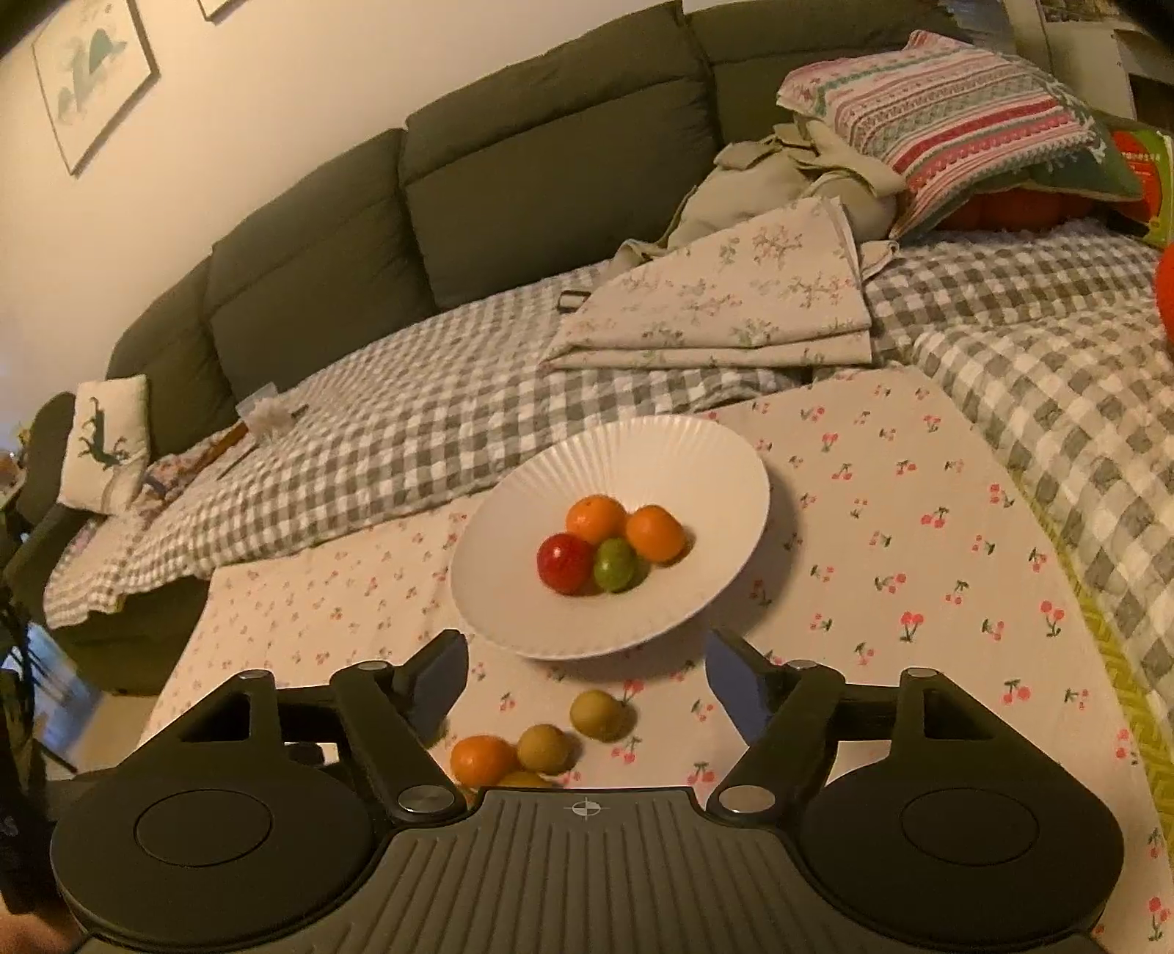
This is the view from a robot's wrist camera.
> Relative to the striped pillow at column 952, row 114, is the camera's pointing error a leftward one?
yes
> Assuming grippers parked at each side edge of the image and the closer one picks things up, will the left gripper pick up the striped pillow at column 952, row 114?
no
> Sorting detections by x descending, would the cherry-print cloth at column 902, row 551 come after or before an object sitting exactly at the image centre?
before
